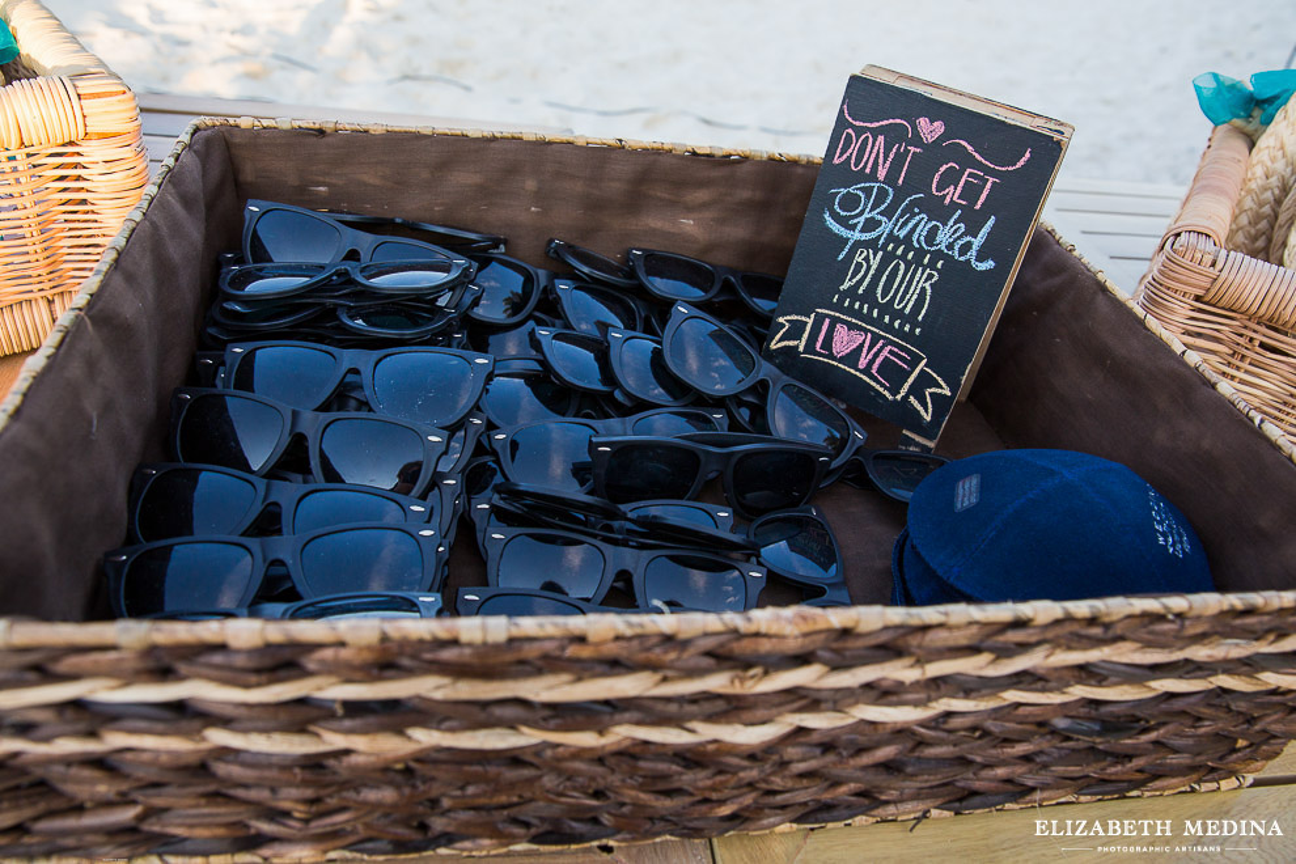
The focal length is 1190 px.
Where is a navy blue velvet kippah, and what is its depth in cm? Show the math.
Location: (1044, 533)
Endpoints: (902, 533), (1195, 536)
Size in the image = √((1195 - 902)² + (536 - 533)²) = 293 px
Actual size ≈ 12.7 cm
Depth = focal length · actual size / size in the image = 1190 · 12.7 / 293 = 51.6 cm
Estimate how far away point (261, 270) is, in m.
0.650
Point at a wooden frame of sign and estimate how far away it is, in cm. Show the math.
Location: (911, 246)
Endpoints: (854, 403), (966, 94)
Size in the image = √((966 - 854)² + (403 - 94)²) = 329 px
Actual size ≈ 17.9 cm
Depth = focal length · actual size / size in the image = 1190 · 17.9 / 329 = 64.7 cm
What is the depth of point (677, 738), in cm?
40.6
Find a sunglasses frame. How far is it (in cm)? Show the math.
Location: (274, 557)
Endpoints: (104, 570), (447, 546)
Size in the image = √((447 - 104)² + (570 - 546)²) = 344 px
Actual size ≈ 14.7 cm
Depth = focal length · actual size / size in the image = 1190 · 14.7 / 344 = 50.9 cm
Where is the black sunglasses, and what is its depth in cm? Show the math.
Location: (253, 570)
Endpoints: (109, 580), (444, 551)
Size in the image = √((444 - 109)² + (580 - 551)²) = 336 px
Actual size ≈ 14.3 cm
Depth = focal length · actual size / size in the image = 1190 · 14.3 / 336 = 50.6 cm
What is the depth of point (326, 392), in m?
0.626
